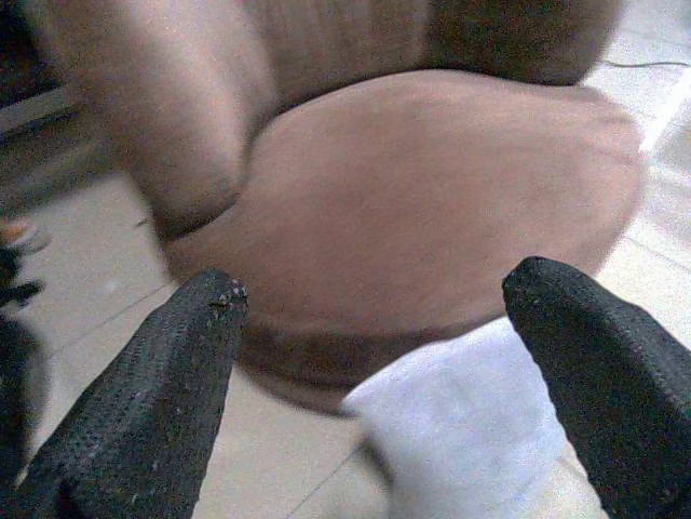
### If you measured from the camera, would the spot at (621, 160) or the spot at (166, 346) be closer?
The spot at (166, 346).

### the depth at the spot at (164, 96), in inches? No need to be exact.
18 inches.

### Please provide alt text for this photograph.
Two black gripper fingers extend towards a brownish-pink padded object and a white item above a pale tiled floor.

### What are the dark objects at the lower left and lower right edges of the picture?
The gripper's black, textured fingers.

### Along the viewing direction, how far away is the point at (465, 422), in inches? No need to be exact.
16 inches.

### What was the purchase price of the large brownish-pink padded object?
The photo cannot show its price.

